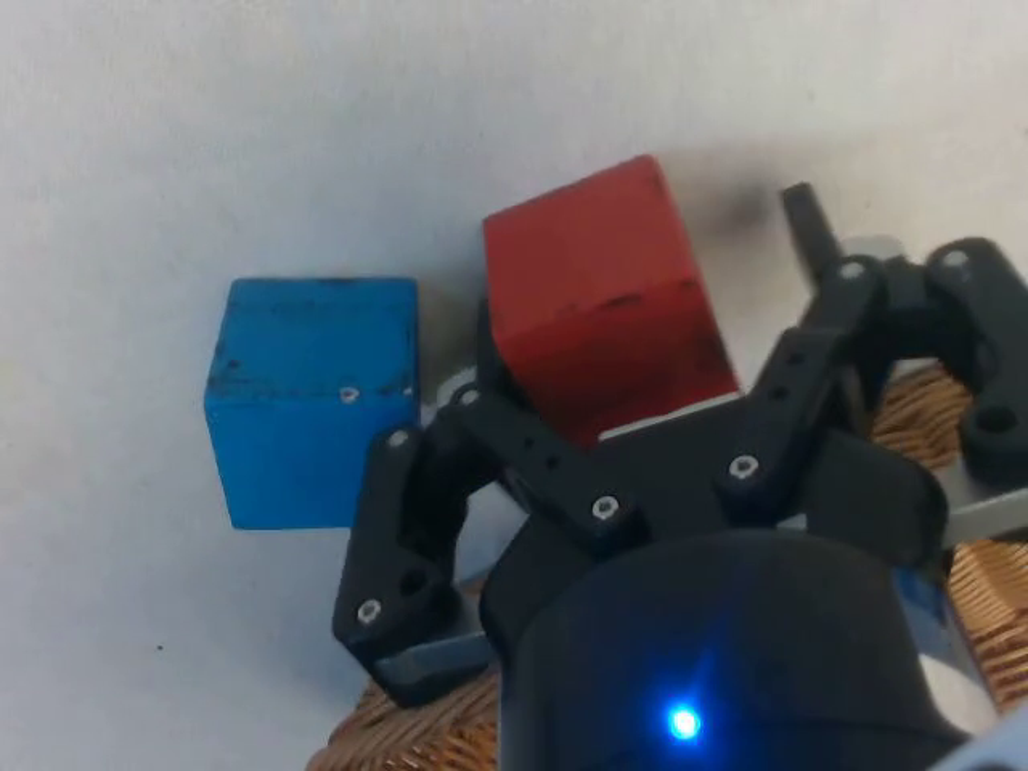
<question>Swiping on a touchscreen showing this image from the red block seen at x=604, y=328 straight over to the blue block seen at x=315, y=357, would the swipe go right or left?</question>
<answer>left</answer>
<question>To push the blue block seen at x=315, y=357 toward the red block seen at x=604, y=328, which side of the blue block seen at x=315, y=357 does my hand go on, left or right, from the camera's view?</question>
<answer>left</answer>
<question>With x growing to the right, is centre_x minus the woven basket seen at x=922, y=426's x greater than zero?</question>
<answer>no</answer>
